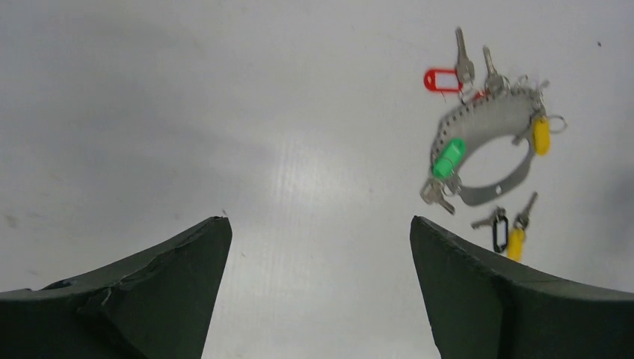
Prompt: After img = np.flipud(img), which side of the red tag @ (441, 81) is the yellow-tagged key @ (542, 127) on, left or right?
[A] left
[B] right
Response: [B] right

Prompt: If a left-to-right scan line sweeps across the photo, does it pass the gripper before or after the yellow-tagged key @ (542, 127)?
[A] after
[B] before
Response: [B] before

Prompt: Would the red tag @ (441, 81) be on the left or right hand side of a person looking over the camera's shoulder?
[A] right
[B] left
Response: [A] right

